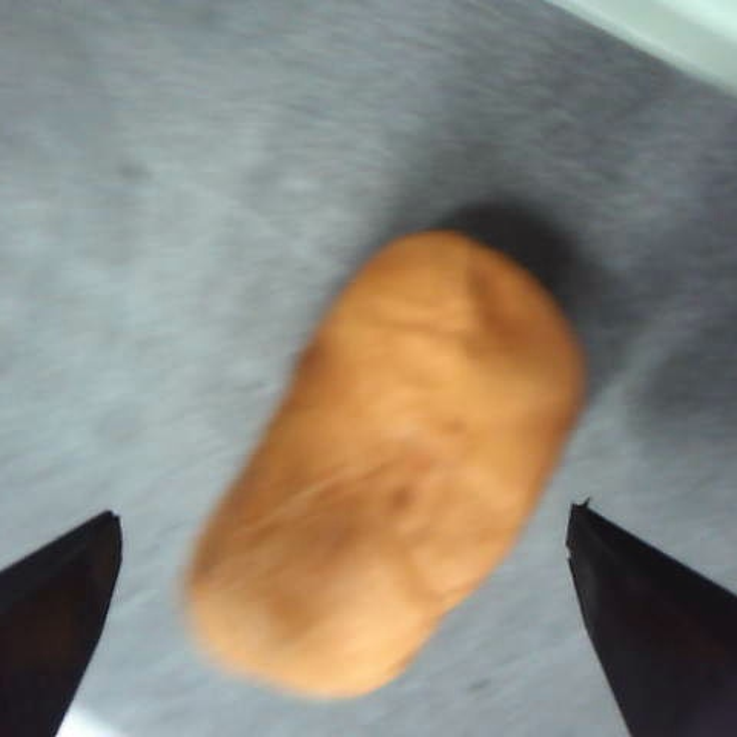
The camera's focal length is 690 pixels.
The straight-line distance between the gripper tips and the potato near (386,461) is 16 millimeters.
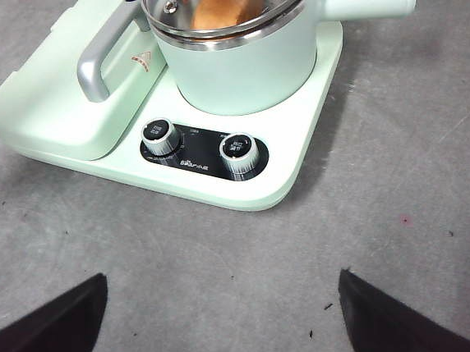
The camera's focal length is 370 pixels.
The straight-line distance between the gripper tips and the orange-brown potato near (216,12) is 280 millimeters.
